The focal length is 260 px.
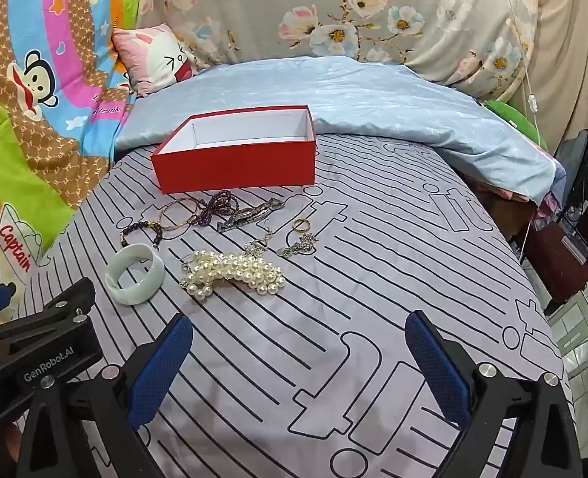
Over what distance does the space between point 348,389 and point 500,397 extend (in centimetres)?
13.9

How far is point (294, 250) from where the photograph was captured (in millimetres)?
272

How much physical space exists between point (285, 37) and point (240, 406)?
1.283 metres

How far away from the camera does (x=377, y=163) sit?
0.398m

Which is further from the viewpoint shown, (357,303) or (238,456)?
(357,303)

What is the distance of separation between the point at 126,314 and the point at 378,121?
0.528 m

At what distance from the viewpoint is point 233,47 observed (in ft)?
3.151

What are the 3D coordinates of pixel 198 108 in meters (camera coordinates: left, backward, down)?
(0.232, -0.558, -0.317)

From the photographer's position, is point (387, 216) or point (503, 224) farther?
point (503, 224)

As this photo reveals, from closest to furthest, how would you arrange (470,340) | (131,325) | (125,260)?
(470,340) → (131,325) → (125,260)

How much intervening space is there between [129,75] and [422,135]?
103.8cm

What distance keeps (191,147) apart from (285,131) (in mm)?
184

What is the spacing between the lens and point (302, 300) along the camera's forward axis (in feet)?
0.752

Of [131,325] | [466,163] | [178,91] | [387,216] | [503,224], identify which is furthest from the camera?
[178,91]

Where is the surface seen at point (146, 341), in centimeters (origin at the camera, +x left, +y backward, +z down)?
(13.2, -19.6, 9.0)

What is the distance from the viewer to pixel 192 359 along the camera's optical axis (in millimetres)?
187

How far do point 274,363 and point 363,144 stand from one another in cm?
40.1

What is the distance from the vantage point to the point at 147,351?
0.078 metres

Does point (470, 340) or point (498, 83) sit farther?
point (498, 83)

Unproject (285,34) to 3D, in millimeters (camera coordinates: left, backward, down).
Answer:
(44, -919, -915)

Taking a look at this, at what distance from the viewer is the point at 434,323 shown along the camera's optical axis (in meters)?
0.202

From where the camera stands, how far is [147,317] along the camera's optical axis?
21.5 cm

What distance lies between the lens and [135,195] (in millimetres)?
358
